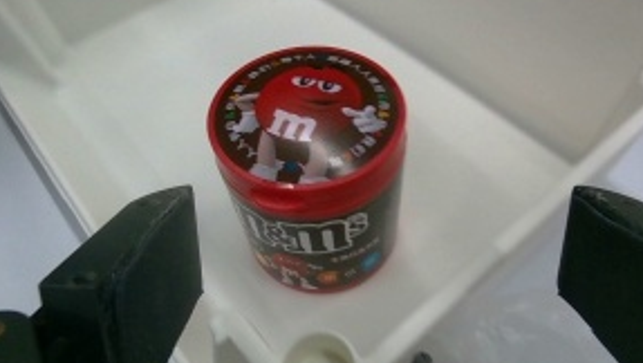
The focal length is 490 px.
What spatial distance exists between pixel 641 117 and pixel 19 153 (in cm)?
28.8

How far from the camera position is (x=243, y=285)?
20.5 centimetres

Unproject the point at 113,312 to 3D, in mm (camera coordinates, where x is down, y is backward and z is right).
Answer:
(18, -69, -29)

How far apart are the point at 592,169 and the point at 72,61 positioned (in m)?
0.288

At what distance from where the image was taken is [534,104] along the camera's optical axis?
0.232 m

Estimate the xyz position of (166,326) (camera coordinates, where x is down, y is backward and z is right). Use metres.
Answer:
(0.026, -0.087, -0.027)

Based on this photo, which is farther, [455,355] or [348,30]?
[348,30]

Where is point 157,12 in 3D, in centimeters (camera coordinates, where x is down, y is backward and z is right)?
(-10.9, -32.4, -10.5)

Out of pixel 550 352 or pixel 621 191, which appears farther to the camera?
pixel 621 191

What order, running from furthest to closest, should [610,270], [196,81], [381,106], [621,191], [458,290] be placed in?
[196,81] > [621,191] > [381,106] > [458,290] > [610,270]

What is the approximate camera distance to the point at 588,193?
3.63 inches

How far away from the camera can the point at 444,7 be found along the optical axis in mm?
252

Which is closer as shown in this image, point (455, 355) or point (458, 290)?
point (458, 290)

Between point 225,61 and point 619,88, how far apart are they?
214 mm

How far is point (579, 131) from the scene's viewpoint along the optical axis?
0.218 meters

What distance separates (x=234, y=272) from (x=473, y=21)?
0.167 meters

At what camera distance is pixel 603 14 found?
0.188 metres

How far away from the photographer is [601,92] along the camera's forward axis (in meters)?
0.202

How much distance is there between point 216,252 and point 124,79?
0.463 feet

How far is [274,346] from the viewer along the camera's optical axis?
0.610 ft

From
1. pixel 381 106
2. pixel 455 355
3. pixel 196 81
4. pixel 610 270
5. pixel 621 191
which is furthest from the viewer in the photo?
pixel 196 81

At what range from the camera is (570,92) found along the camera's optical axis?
0.702 feet
